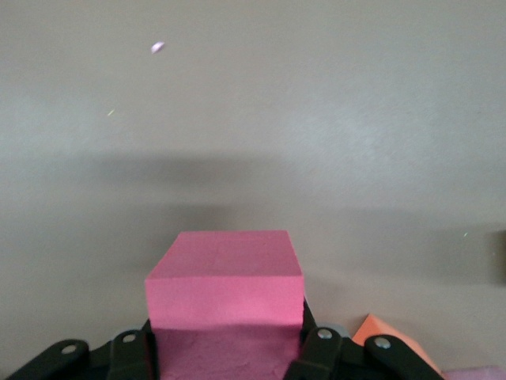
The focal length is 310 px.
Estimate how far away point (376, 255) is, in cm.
32.0
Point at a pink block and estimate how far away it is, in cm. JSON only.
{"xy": [225, 290], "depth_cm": 11.0}
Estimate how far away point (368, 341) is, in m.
0.11
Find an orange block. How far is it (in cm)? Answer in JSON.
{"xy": [373, 326], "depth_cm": 31.9}
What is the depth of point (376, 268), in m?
0.32
